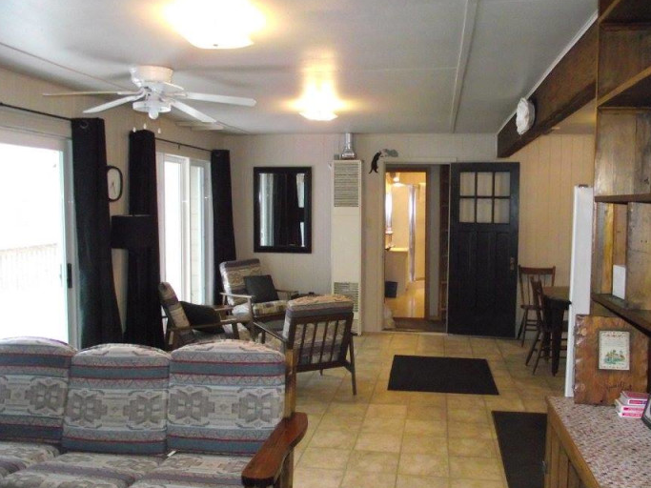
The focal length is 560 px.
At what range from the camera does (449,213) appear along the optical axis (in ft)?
21.9

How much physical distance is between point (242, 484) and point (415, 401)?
8.49 ft

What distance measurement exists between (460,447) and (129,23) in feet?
10.4

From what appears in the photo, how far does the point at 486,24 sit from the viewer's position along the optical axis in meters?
2.61

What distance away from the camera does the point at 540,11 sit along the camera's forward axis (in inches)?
95.7

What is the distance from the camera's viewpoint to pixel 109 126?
4.74 metres

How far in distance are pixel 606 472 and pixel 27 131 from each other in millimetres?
3950

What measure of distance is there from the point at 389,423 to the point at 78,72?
10.6 feet

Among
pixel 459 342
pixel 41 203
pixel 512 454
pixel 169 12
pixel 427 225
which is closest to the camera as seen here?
pixel 169 12

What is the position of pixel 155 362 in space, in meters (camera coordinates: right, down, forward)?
(-0.80, 0.56, 2.66)

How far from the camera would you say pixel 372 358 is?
5.85 meters

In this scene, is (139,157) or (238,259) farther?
(238,259)

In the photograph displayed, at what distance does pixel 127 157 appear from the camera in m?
5.00

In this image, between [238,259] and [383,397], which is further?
[238,259]

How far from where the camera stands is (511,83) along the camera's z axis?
3.81 m

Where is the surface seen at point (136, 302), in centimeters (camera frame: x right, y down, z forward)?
(-162, 50, 487)

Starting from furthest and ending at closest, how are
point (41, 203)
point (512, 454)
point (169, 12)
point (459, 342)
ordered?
point (459, 342)
point (41, 203)
point (512, 454)
point (169, 12)

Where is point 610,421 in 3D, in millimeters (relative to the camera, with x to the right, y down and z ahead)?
(964, 601, 1864)

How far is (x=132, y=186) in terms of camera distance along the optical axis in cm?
496

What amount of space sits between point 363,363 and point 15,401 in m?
3.54

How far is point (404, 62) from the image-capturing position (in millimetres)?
3352

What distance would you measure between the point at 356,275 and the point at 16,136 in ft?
13.0

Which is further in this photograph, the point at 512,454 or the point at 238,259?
the point at 238,259
